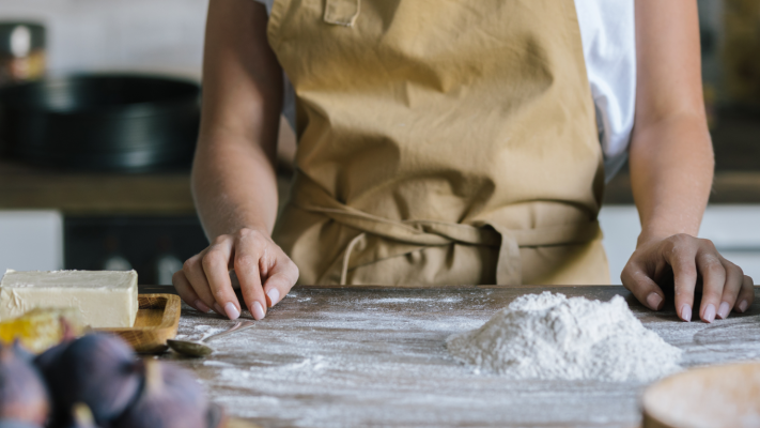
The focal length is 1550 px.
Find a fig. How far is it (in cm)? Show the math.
Location: (93, 377)
Edge pixels: (51, 394), (136, 360)
Size in pixels = sqrt((136 - 51)^2 + (394 - 360)^2) = 92 px
Actual size ≈ 5.5 cm
Distance = focal length * actual size / size in pixels = 1550 * 5.5 / 92 = 92.7 cm
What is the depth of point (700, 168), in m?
1.500
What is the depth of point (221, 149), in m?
1.561
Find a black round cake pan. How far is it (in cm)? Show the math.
Location: (102, 123)
Edge pixels: (1, 121), (198, 123)
Size in pixels = sqrt((198 - 1)^2 + (123 - 121)^2) = 197 px
Actual size ≈ 26.7 cm
Distance = focal length * actual size / size in pixels = 1550 * 26.7 / 197 = 210.1 cm
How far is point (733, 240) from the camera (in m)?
2.060
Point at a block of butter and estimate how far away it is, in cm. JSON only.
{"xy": [72, 294], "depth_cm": 120.7}
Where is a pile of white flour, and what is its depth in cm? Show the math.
Location: (567, 341)
Edge pixels: (449, 337), (680, 350)
Size in pixels = sqrt((680 - 449)^2 + (350 - 337)^2) = 231 px
Actual size ≈ 17.3 cm
Distance = focal length * actual size / size in pixels = 1550 * 17.3 / 231 = 116.1 cm
